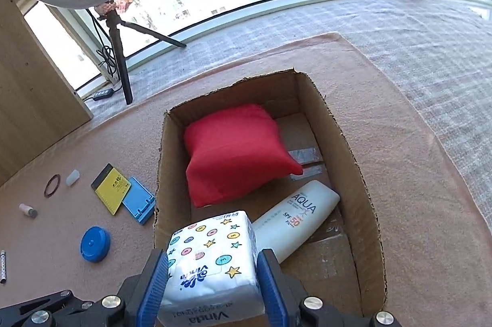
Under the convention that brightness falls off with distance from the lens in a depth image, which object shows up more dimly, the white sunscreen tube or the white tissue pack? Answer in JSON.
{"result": "the white sunscreen tube"}
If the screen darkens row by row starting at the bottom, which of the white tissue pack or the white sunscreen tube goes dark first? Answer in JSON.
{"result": "the white tissue pack"}
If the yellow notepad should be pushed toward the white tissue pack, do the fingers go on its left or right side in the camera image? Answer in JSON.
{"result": "left"}
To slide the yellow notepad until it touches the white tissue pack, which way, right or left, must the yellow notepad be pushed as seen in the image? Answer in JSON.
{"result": "right"}
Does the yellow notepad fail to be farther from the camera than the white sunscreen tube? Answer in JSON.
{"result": "no"}
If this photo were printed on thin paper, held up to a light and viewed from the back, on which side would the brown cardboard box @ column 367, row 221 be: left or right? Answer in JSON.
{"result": "left"}
